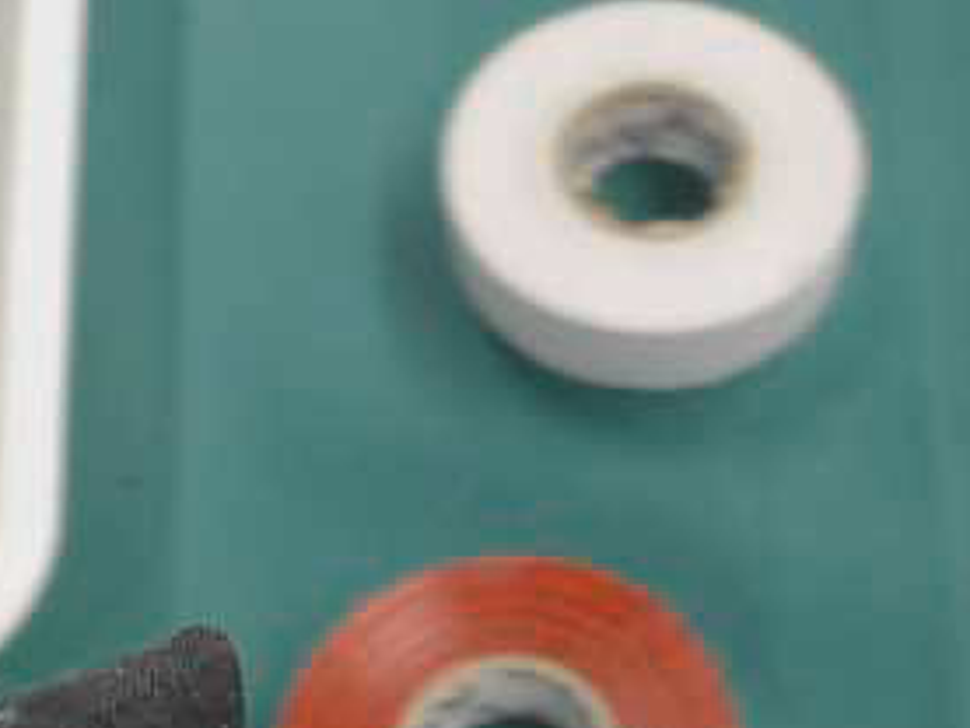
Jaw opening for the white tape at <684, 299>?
3.0 inches

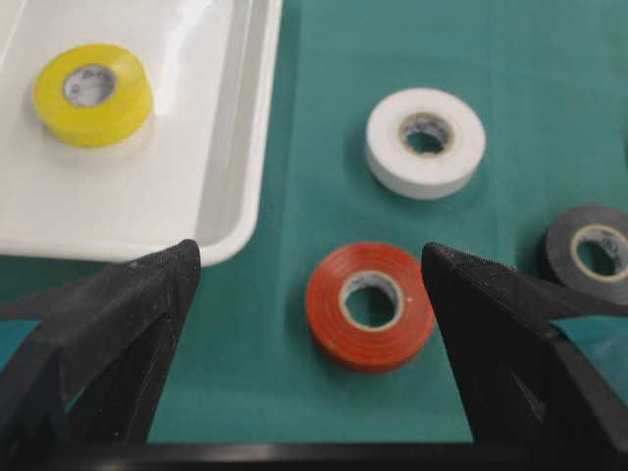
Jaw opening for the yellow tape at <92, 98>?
2.9 inches

